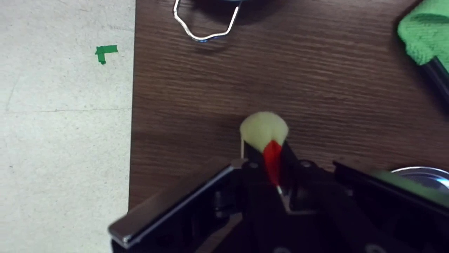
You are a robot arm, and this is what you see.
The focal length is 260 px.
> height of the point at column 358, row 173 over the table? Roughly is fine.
Relative to the table, the height of the point at column 358, row 173 is 8 cm.
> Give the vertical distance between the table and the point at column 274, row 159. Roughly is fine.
The point at column 274, row 159 is 5 cm above the table.
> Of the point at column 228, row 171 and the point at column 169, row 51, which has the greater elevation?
Of the point at column 228, row 171 and the point at column 169, row 51, the point at column 228, row 171 is higher.
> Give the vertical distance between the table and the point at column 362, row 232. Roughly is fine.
Relative to the table, the height of the point at column 362, row 232 is 12 cm.
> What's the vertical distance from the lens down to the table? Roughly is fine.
The lens's height over the table is 19 cm.
